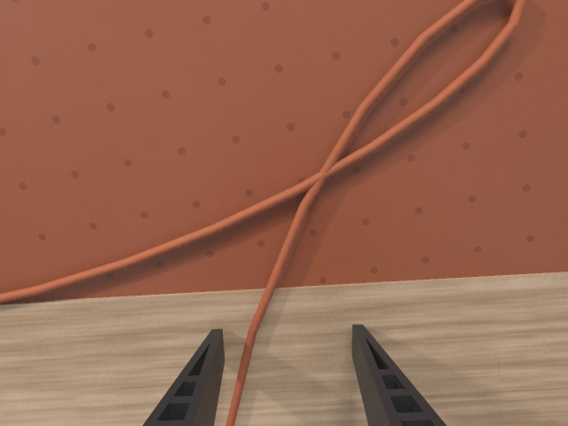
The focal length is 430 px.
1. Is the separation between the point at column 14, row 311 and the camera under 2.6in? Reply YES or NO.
NO
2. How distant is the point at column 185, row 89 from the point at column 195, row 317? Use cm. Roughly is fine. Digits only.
7
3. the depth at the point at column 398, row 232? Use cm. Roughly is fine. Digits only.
14
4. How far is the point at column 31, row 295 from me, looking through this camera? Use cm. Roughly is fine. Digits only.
14
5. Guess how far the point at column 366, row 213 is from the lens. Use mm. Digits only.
137
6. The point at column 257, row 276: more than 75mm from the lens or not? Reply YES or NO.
YES
